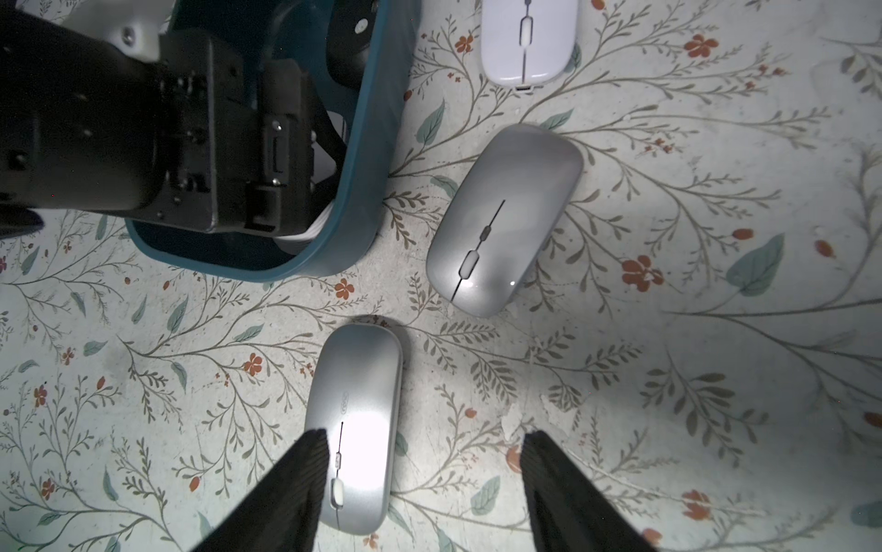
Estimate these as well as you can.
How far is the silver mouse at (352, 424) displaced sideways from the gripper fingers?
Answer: Should be 0.045 m to the left.
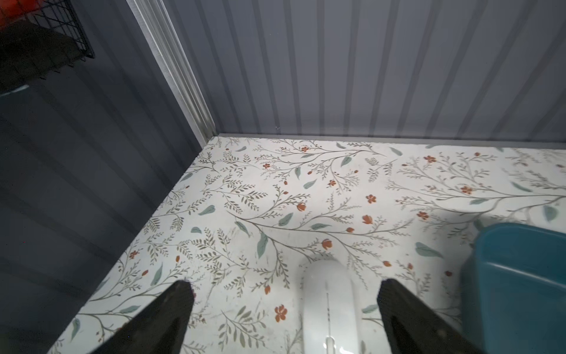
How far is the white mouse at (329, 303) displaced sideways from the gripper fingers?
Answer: Should be 0.051 m to the right.
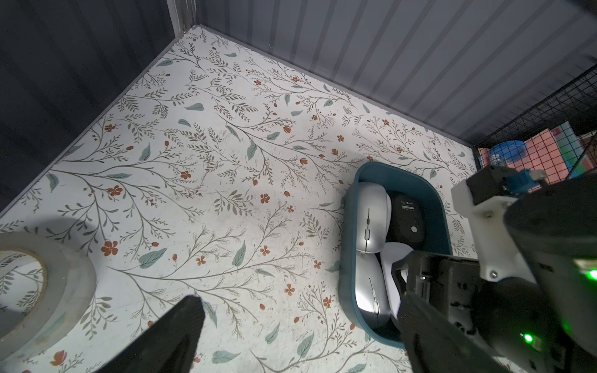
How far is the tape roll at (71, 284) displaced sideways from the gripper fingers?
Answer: Should be 0.231 m to the left.
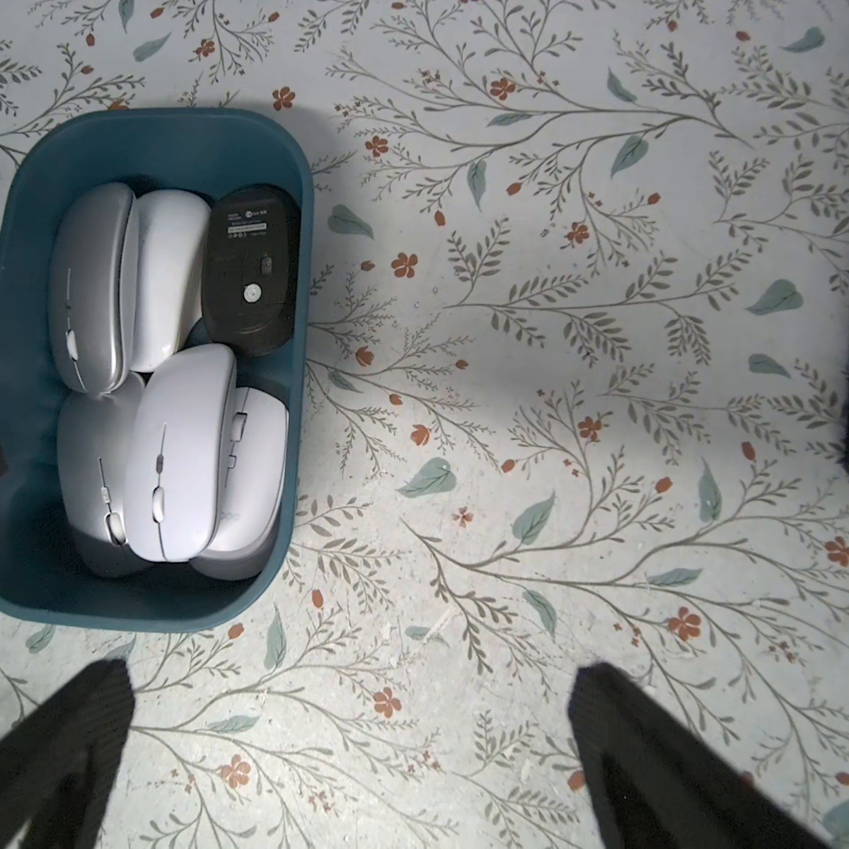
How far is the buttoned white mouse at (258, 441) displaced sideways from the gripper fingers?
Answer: Should be 0.055 m to the left.
